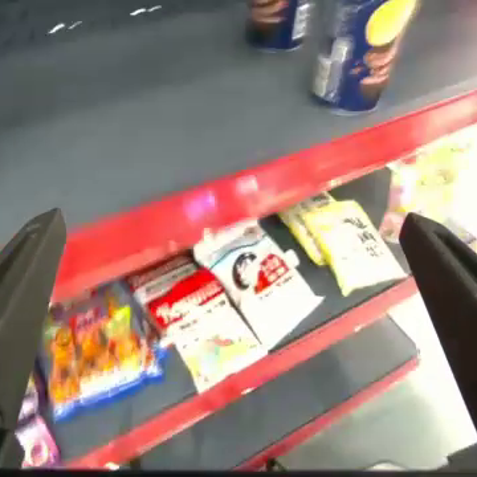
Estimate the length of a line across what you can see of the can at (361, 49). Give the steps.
True size: about 6.1 cm
Edges: (327, 37), (394, 61)
Apparent size = sqrt((394 - 327)^2 + (61 - 37)^2) = 71 px
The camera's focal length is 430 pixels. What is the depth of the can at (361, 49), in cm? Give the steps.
Depth = focal length * true size / apparent size = 430 * 6.1 / 71 = 36.9 cm
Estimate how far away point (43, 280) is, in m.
0.11
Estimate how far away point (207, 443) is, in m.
0.97
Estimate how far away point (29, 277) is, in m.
0.10
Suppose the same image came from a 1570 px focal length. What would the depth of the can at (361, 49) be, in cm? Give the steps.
Depth = focal length * true size / apparent size = 1570 * 6.1 / 71 = 134.9 cm
